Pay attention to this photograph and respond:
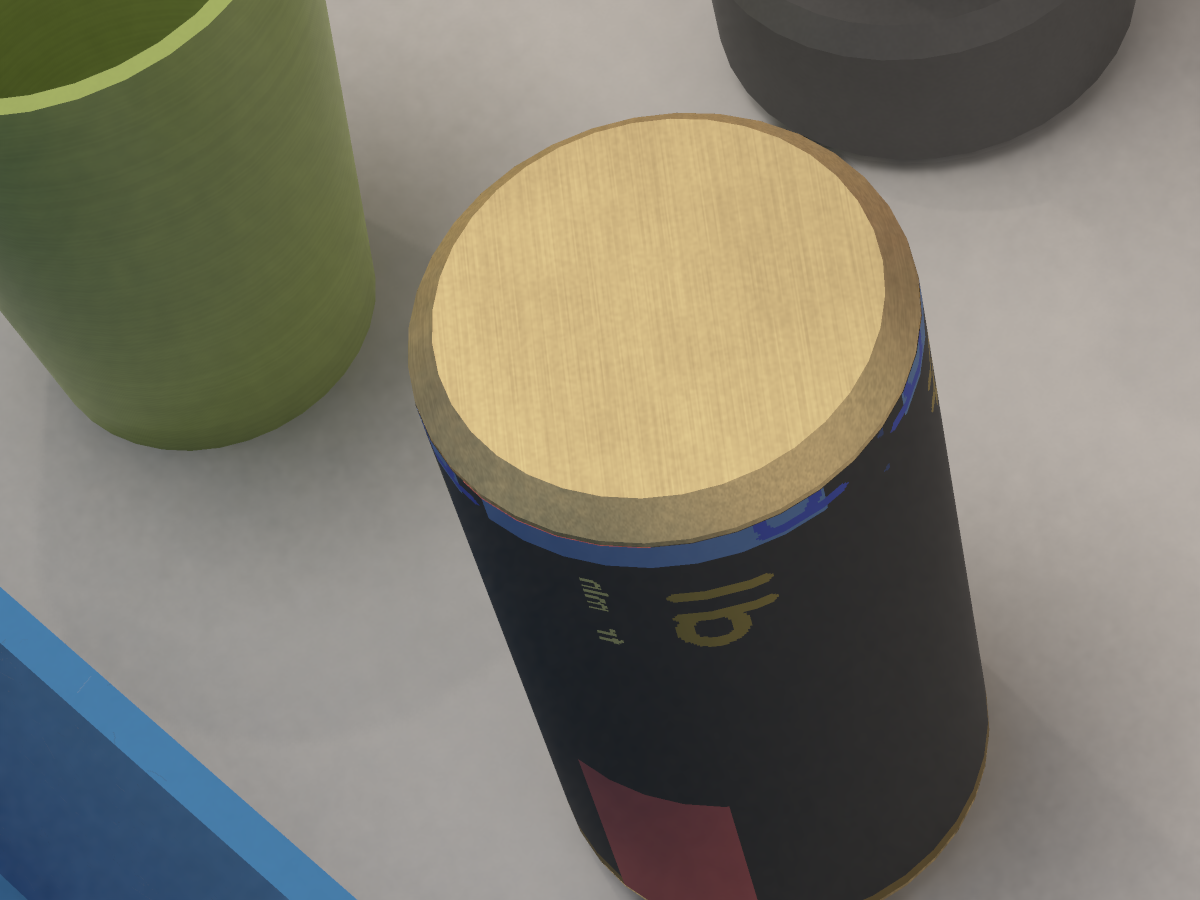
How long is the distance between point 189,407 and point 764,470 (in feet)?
0.573

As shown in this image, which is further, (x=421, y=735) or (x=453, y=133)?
(x=453, y=133)

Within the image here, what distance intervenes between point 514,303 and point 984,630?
13.3cm

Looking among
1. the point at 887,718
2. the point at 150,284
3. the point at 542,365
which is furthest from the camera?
the point at 150,284

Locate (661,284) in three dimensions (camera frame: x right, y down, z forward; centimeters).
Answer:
(0.8, -2.1, 46.0)

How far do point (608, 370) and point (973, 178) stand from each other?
0.566 feet

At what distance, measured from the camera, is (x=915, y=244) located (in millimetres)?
606

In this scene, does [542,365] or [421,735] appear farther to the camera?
[421,735]

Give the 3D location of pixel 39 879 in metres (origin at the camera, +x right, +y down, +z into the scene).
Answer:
(-0.082, 0.063, 0.531)

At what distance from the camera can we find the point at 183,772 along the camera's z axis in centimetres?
37.8

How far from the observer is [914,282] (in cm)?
45.8

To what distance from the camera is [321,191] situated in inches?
22.49

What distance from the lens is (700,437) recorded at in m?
0.447

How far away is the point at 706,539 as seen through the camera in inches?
17.51

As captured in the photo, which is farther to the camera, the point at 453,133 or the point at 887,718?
the point at 453,133

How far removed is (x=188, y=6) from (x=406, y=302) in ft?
0.203

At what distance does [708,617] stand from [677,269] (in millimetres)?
44

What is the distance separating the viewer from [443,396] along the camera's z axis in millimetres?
457

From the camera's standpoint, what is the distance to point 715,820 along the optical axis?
50.9 cm

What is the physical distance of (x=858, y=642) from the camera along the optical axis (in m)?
0.479

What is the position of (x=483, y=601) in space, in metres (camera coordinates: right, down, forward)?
(-0.019, 0.024, 0.583)

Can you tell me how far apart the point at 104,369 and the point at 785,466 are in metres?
0.174

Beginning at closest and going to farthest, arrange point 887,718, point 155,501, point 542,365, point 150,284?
point 542,365, point 887,718, point 150,284, point 155,501
